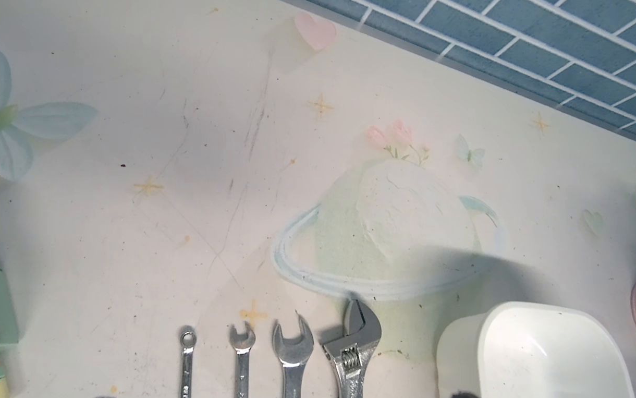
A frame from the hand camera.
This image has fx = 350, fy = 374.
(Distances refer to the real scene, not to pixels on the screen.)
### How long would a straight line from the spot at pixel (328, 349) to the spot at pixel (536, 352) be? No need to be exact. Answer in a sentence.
The distance of the spot at pixel (328, 349) from the spot at pixel (536, 352) is about 24 cm.

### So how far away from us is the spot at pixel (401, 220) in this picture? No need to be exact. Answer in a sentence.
The camera is separated from the spot at pixel (401, 220) by 38 cm.

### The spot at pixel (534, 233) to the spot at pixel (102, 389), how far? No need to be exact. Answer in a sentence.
The real-world distance between the spot at pixel (534, 233) and the spot at pixel (102, 389) is approximately 47 cm.

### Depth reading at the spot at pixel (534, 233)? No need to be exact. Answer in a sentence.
The camera's distance to the spot at pixel (534, 233) comes out to 45 cm.

